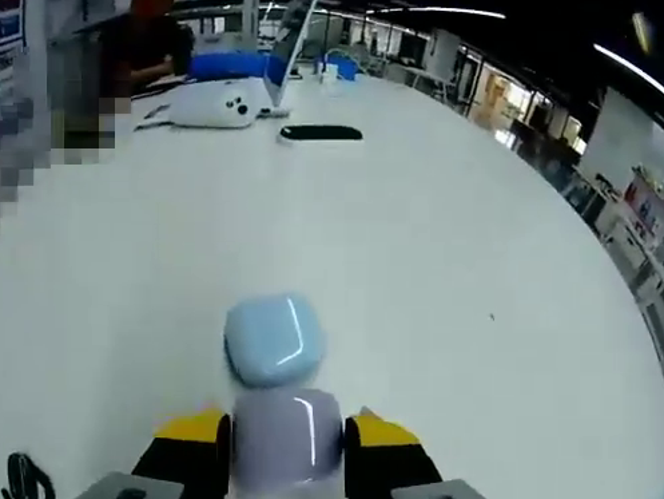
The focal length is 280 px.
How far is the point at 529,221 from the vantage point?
35.6 cm

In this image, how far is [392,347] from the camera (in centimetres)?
16.1

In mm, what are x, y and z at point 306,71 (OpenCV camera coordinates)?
(-72, -706, 953)

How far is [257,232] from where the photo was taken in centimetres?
21.1

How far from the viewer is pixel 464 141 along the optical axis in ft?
1.92

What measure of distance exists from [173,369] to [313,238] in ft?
0.45

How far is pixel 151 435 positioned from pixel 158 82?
108.0 centimetres

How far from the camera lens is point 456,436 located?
4.90 inches

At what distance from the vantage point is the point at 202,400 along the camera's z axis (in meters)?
0.11

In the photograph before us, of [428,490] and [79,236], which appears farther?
[79,236]

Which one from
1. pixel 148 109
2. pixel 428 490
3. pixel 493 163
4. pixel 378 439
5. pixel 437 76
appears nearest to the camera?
pixel 428 490

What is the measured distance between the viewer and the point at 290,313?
5.42 inches

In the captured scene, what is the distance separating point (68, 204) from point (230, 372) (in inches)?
10.43

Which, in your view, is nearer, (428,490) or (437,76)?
(428,490)

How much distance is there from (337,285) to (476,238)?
0.18m

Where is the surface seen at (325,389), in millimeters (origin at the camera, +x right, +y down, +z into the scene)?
(-2, 72, 134)

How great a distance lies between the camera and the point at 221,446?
7.1cm
